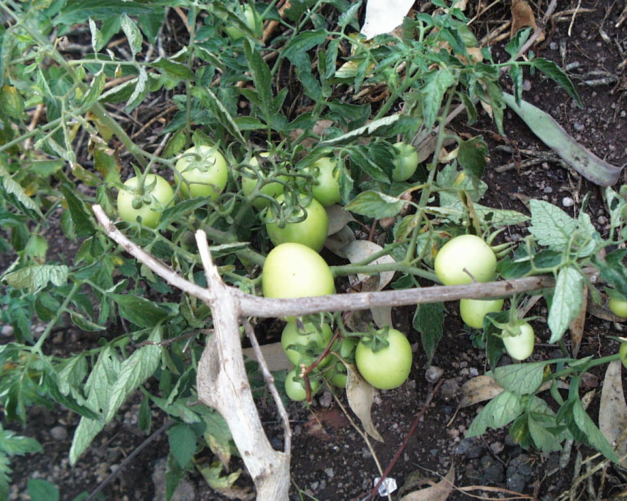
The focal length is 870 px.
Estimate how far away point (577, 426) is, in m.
0.70
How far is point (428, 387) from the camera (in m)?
0.87
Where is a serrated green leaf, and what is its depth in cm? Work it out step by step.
Location: (133, 374)
Edges: (103, 418), (160, 329)
Apparent size = sqrt((160 - 103)^2 + (418 - 329)^2) = 106 px
Real size: about 8.4 cm
Distance = focal length * real size / apparent size = 870 * 8.4 / 106 = 68.9 cm
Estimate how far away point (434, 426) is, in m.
0.85
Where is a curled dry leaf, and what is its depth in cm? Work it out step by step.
Location: (361, 400)
Edges: (349, 364), (379, 441)
Apparent size = sqrt((379 - 349)^2 + (441 - 364)^2) = 83 px
Real size: about 7.0 cm
Distance = focal length * real size / apparent size = 870 * 7.0 / 83 = 73.4 cm
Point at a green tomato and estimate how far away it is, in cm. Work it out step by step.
Location: (296, 273)
Edges: (263, 269), (332, 277)
Apparent size = sqrt((332 - 263)^2 + (277 - 269)^2) = 69 px
Real size: about 5.5 cm
Distance = focal length * real size / apparent size = 870 * 5.5 / 69 = 69.3 cm
